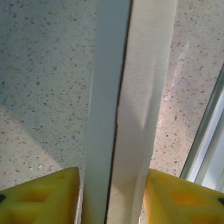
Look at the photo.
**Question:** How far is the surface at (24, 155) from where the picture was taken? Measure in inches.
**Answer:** 8.0 inches.

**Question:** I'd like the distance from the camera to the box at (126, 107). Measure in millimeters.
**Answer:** 71 millimeters.

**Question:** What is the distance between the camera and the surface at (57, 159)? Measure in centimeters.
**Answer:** 20.8 centimeters.

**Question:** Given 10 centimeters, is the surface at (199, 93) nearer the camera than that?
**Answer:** No.

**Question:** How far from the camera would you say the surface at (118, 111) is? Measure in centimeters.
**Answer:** 7.1 centimeters.

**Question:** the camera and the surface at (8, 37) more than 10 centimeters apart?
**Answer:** Yes.

